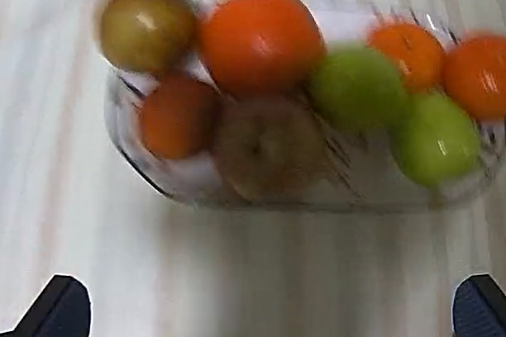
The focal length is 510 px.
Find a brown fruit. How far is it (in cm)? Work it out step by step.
Position in the image: (267, 149)
Edge pixels: (212, 155), (325, 141)
Size in the image = sqrt((325 - 212)^2 + (155 - 141)^2) = 114 px
Real size: about 6.4 cm
Depth = focal length * real size / size in the image = 510 * 6.4 / 114 = 28.6 cm
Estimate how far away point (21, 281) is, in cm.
29.7
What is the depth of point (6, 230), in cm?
31.1
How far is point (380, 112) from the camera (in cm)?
29.8
